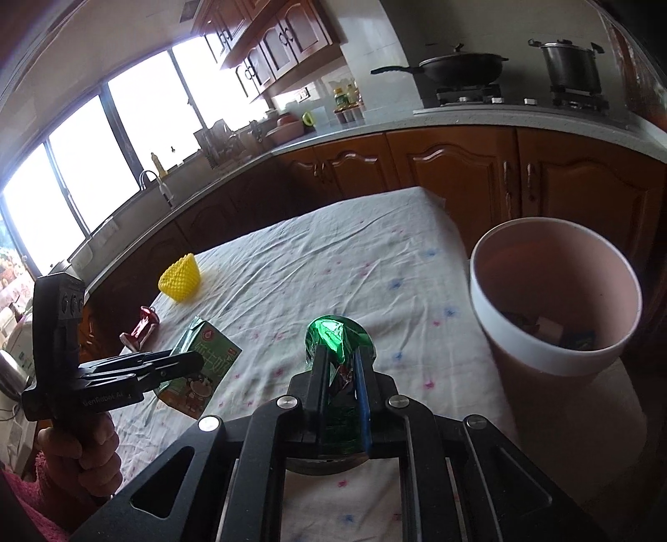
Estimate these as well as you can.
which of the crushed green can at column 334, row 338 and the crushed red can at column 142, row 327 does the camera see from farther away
The crushed red can

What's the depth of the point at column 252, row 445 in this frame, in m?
0.057 metres

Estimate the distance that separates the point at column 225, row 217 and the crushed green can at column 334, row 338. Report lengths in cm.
146.2 centimetres

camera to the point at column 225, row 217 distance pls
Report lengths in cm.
136.4 centimetres

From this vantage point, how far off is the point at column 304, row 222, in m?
0.515 metres

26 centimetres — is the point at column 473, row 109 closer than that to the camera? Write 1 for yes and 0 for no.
0

